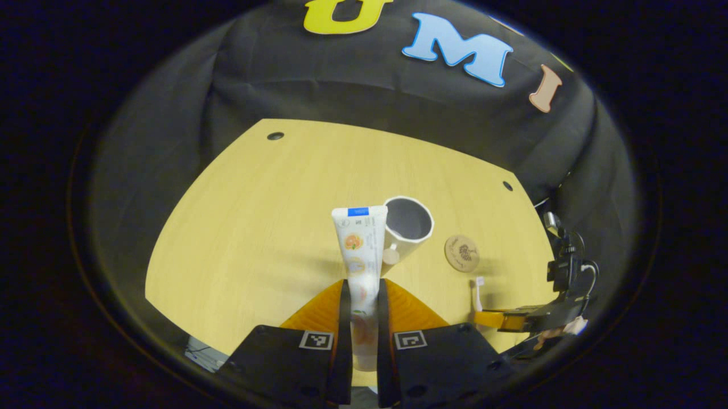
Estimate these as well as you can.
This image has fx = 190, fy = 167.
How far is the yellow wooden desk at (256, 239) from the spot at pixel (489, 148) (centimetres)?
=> Looks like 95.4cm.
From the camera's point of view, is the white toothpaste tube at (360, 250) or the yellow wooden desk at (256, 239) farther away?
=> The yellow wooden desk.
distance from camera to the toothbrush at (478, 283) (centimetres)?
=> 27.2cm.
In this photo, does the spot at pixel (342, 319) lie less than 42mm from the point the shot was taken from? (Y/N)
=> N.
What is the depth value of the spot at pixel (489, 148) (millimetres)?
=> Roughly 668mm.
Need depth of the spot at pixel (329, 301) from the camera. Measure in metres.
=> The camera is 0.108m from the spot at pixel (329, 301).
